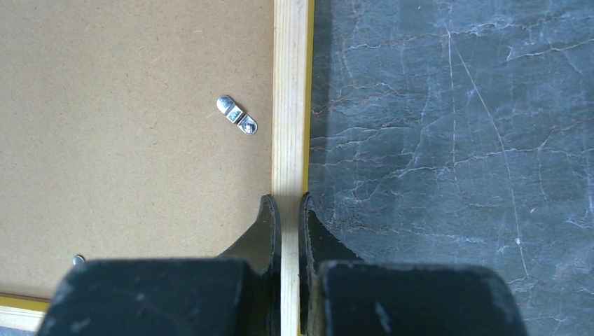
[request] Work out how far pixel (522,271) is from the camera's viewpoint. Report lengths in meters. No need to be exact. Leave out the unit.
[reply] 0.15
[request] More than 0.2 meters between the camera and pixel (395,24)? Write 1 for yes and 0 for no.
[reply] 0
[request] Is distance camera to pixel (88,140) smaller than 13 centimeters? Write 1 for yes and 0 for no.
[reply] 0
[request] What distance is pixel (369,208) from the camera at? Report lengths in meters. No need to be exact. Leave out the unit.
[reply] 0.16
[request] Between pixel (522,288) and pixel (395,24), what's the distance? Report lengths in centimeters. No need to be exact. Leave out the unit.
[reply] 15
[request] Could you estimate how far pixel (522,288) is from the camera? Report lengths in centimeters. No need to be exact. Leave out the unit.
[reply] 15
